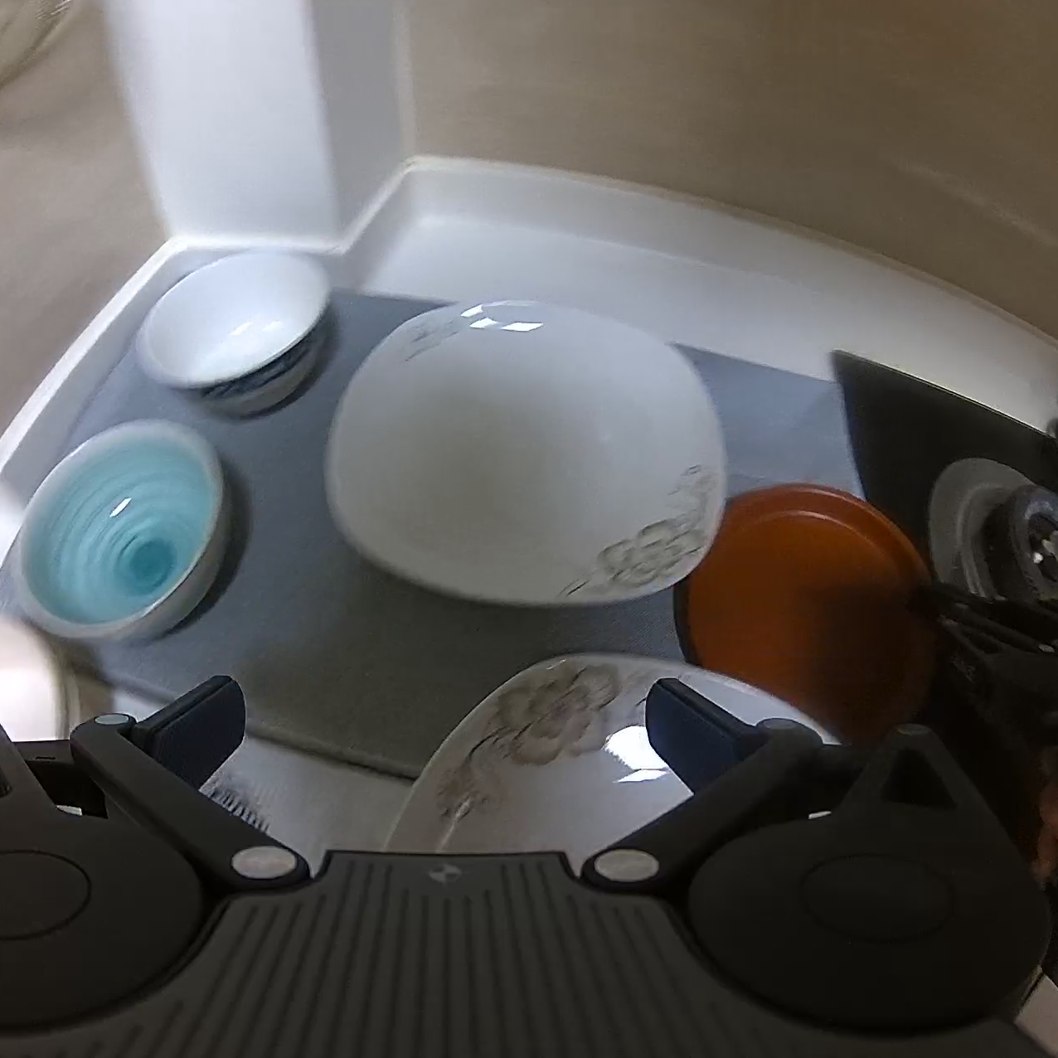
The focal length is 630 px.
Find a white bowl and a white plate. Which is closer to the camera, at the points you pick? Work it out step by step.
White bowl: pixel (519, 453), depth: about 34.6 cm
White plate: pixel (551, 768), depth: about 24.7 cm
Depths: 24.7 < 34.6
Closer to the camera: white plate
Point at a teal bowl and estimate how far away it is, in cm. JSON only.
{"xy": [123, 536], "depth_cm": 31.6}
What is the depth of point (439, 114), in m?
0.432
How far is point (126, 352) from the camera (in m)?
0.395
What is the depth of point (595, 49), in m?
0.353
